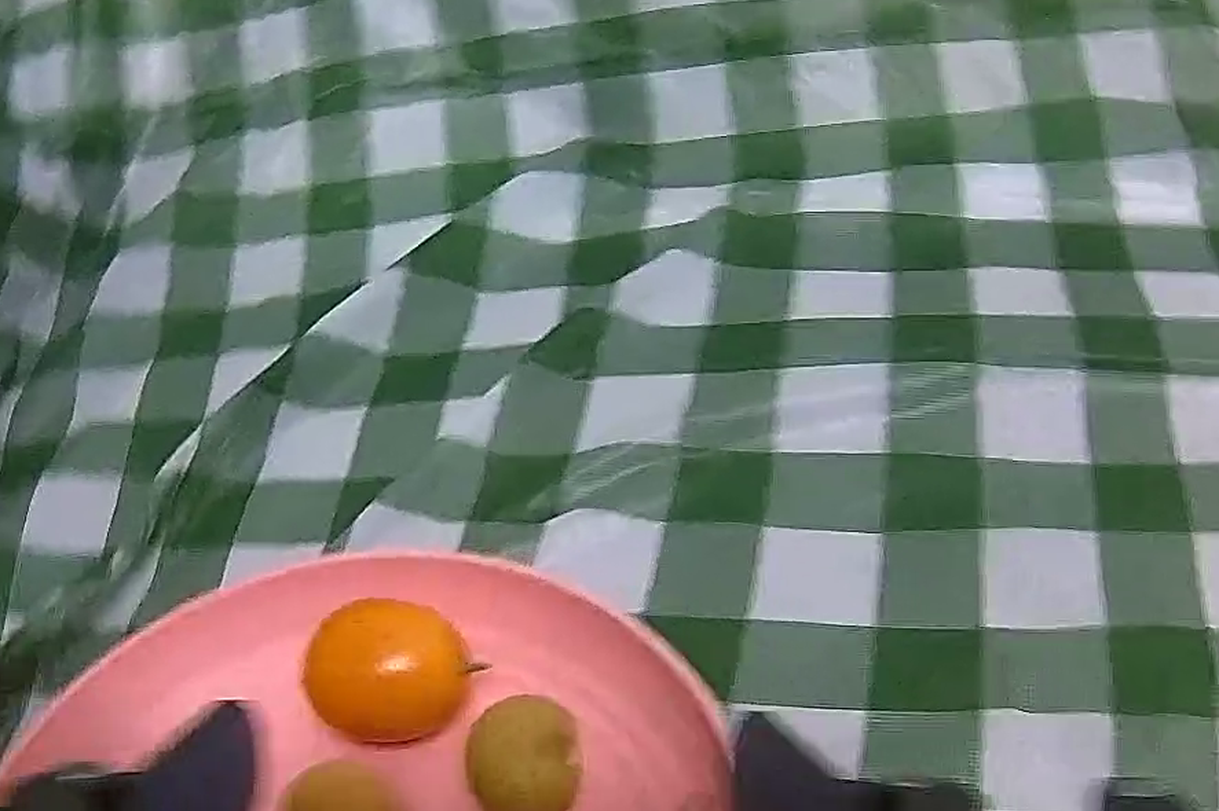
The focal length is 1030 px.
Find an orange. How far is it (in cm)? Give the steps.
Pixel: (387, 670)
Opposite edges: (308, 652), (465, 692)
Size in the image = sqrt((465 - 308)**2 + (692 - 652)**2) = 162 px
Real size ~ 4.0 cm
Depth = focal length * real size / size in the image = 1030 * 4.0 / 162 = 25.4 cm
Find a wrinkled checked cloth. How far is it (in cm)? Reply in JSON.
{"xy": [915, 131], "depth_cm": 36.5}
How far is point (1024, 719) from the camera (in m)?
0.212
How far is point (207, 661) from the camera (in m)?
0.272
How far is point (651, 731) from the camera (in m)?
0.223
